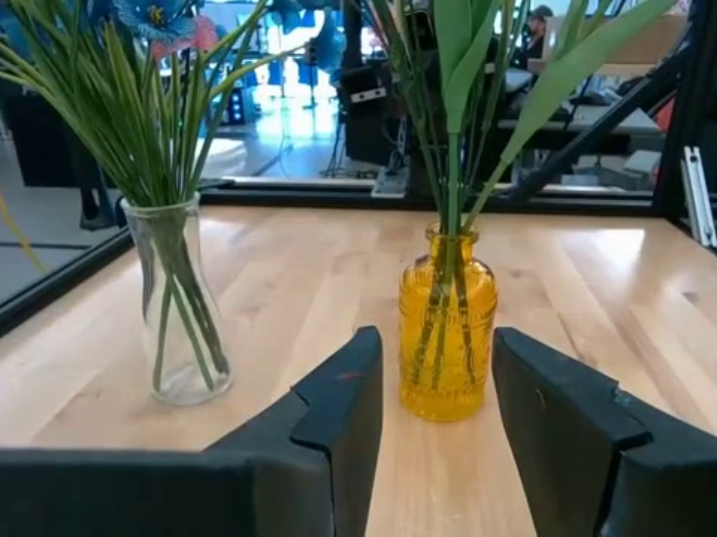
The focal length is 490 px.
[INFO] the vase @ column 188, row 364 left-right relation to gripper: left
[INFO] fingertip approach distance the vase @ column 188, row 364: 197 mm
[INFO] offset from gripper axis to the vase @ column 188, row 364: left by 154 mm, down by 119 mm
